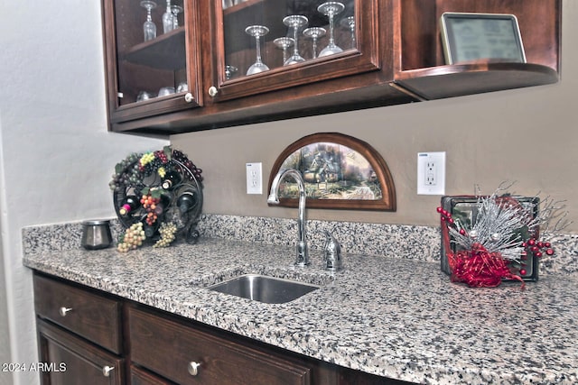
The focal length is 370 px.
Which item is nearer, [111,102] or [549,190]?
[549,190]

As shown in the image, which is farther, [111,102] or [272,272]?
[111,102]

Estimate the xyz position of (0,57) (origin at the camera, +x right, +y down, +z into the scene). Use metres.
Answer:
(-0.96, -0.45, 1.24)

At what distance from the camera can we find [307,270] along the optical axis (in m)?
1.01

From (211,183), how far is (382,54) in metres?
0.98

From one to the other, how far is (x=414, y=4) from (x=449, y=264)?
0.61m

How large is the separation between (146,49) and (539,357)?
1.48 m

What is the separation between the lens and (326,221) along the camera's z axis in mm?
1229

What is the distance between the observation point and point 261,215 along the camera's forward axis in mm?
1433

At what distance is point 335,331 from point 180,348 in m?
0.39

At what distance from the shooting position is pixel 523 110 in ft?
2.99

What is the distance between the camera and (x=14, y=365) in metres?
1.28

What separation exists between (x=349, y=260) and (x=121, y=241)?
82cm

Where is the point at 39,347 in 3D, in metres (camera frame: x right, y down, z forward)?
(-0.87, 0.54, 1.31)

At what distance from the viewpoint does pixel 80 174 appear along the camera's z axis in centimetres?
145

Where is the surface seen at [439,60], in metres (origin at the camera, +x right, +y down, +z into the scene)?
(0.39, -0.34, 0.96)

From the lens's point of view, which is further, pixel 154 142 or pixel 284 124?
pixel 154 142

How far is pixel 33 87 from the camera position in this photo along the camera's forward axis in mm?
1319

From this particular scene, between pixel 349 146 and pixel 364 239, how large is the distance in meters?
0.29

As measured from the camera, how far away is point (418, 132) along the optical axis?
42.0 inches

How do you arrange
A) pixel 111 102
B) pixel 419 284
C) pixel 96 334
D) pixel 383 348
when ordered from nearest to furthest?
1. pixel 383 348
2. pixel 419 284
3. pixel 96 334
4. pixel 111 102

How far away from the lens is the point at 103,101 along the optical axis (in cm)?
152

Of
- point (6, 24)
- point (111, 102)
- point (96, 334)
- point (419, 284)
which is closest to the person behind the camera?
point (419, 284)
